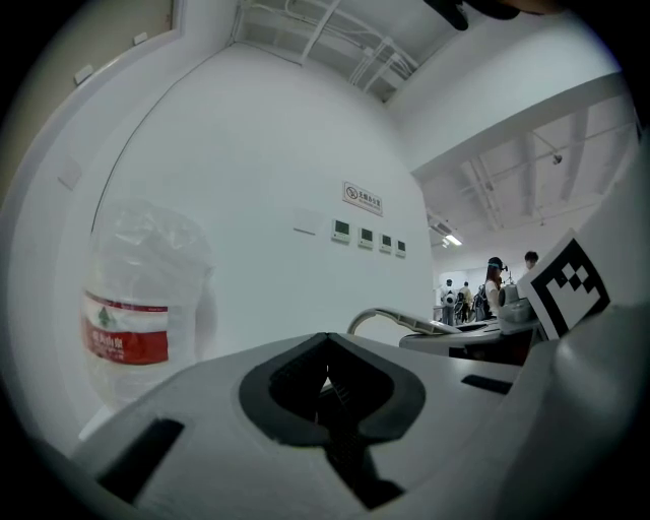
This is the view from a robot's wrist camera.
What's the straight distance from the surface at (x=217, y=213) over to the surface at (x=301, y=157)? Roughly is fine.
42 centimeters.

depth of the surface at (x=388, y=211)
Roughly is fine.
80 centimeters.

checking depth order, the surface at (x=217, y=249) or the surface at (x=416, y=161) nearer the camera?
The surface at (x=217, y=249).

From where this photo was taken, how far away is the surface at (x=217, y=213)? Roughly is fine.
42 centimeters.

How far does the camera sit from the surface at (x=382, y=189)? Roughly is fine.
81 centimeters.

